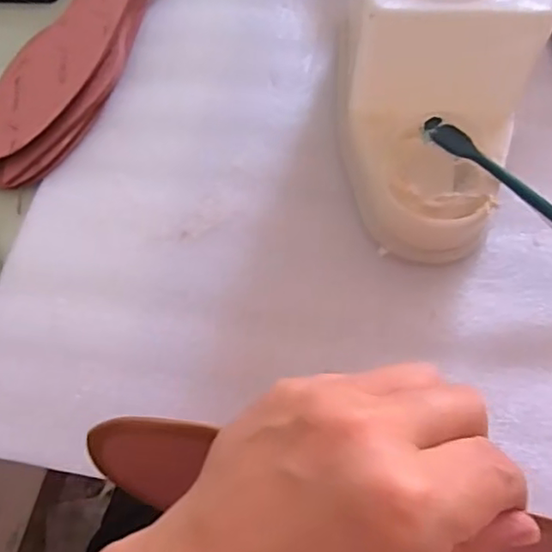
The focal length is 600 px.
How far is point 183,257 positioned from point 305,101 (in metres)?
0.142

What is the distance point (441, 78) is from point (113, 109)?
23.0 cm

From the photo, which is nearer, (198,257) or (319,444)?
(319,444)

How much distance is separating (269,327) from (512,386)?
0.139 m

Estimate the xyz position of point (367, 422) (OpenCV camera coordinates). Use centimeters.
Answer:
(2.9, 4.7, 19.4)

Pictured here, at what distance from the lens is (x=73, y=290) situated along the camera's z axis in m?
0.366

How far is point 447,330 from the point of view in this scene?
0.350m

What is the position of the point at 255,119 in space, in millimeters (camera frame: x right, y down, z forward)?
(-14, -108, 413)

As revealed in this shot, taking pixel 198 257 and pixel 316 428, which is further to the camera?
pixel 198 257

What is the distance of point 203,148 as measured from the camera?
1.324 feet

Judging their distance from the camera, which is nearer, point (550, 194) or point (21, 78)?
point (550, 194)

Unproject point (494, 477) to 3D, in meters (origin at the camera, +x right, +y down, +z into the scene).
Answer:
(0.069, 0.064, 0.195)

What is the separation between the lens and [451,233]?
0.337 m

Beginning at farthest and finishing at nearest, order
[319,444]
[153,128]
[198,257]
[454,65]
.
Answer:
[153,128] → [198,257] → [454,65] → [319,444]

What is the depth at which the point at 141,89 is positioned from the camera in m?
0.429

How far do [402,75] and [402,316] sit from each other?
0.135m

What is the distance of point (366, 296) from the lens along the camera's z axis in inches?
13.97

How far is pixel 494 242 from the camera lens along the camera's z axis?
1.213 ft

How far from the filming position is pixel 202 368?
1.134 ft

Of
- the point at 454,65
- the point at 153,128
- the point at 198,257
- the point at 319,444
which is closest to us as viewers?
the point at 319,444

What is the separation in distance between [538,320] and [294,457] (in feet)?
0.699

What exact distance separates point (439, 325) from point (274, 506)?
0.194 meters

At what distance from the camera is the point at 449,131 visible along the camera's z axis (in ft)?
1.100
